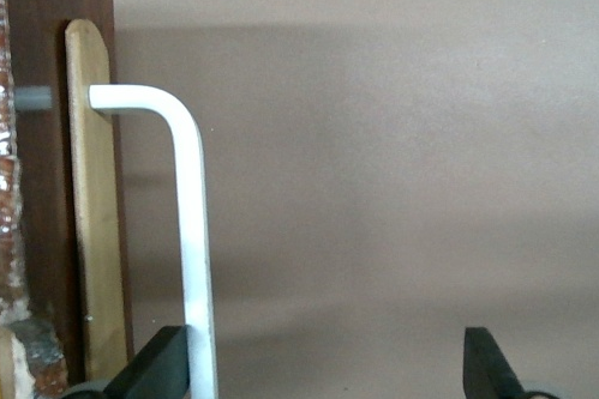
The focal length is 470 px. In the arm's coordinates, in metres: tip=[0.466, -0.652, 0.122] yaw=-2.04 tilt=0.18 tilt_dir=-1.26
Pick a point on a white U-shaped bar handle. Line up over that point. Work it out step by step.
White U-shaped bar handle: at (107, 97)
Spot straight below the gripper: (316, 292)
Error right in the picture ≈ -0.068 m
Error up in the picture ≈ 0.090 m
Picture right, in the arm's axes = (cos(yaw), sin(yaw)) = (cos(-2.04), sin(-2.04)) = (-0.452, -0.892)
Picture up, in the arm's axes = (-sin(yaw), cos(yaw)) = (0.892, -0.452)
Move = error right * picture right + error up * picture up = -0.068 * (-0.452, -0.892) + 0.090 * (0.892, -0.452) = (0.111, 0.020) m
New position = tip + move = (0.466, -0.652) + (0.111, 0.020) = (0.577, -0.632) m
Distance to move = sqrt(0.111^2 + 0.020^2) = 0.113 m
Lined up before moving (within 0.02 m)? 0.113 >= 0.02, so no
